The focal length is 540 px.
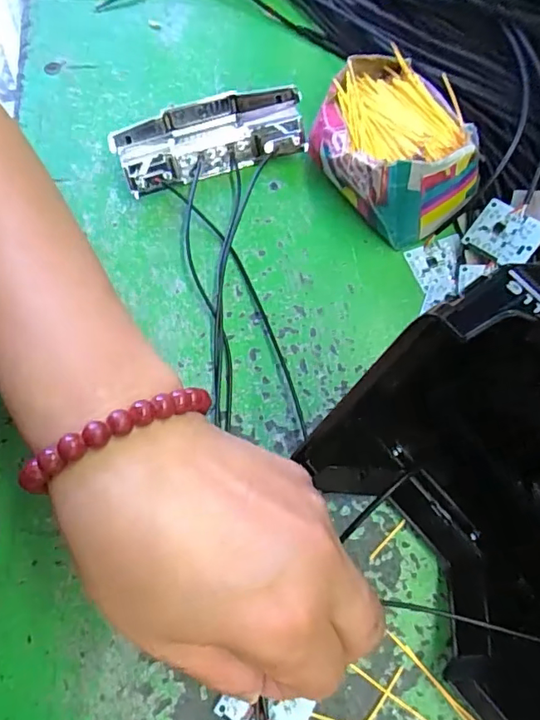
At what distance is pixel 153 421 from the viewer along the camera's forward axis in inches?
6.67

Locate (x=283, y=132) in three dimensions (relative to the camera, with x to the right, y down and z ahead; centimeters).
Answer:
(0.7, -11.9, 28.2)

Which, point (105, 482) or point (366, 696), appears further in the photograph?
point (366, 696)

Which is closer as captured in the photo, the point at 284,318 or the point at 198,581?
the point at 198,581

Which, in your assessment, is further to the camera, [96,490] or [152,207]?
[152,207]

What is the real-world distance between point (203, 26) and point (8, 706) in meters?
0.361

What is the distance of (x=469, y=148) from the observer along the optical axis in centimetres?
24.3

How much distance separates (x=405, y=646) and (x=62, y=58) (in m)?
0.355

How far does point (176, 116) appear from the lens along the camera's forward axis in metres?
0.284

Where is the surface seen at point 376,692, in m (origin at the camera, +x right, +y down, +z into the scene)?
(0.042, 0.131, 0.212)

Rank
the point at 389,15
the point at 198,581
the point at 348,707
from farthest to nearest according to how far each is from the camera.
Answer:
the point at 389,15 → the point at 348,707 → the point at 198,581

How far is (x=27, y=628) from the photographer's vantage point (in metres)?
0.219

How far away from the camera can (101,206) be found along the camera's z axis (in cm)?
28.4

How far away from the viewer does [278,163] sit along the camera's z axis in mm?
289

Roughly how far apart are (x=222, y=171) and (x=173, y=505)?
7.59 inches

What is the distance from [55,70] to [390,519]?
30.8 centimetres

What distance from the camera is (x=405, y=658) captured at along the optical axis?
0.216 meters

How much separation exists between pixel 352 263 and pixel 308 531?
150mm

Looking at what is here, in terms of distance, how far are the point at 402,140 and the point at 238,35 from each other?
0.139m

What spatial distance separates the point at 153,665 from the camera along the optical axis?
21.5 cm

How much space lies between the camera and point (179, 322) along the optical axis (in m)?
0.261

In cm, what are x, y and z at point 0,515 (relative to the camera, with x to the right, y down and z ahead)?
(-11.7, 6.8, 23.3)

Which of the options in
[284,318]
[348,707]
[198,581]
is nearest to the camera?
[198,581]
